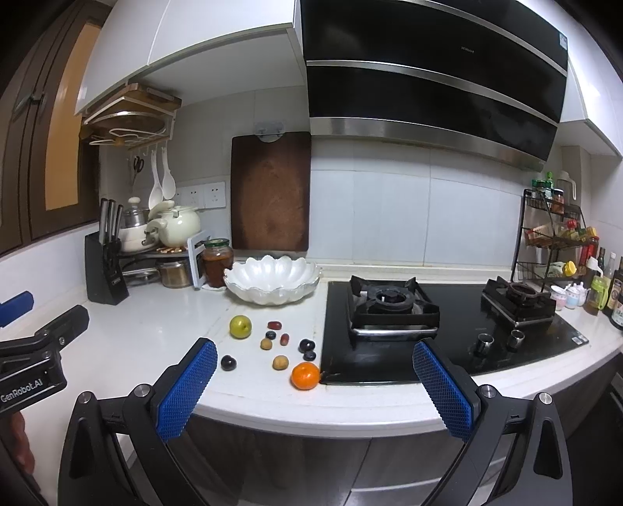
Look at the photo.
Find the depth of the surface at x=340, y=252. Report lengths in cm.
~80.9 cm
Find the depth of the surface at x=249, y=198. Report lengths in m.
~0.744 m
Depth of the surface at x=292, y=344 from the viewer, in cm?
~46.8 cm
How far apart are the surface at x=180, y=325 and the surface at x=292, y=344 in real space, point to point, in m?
~0.283 m
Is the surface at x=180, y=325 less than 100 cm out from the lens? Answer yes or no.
yes
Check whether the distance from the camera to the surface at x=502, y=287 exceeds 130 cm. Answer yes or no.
no
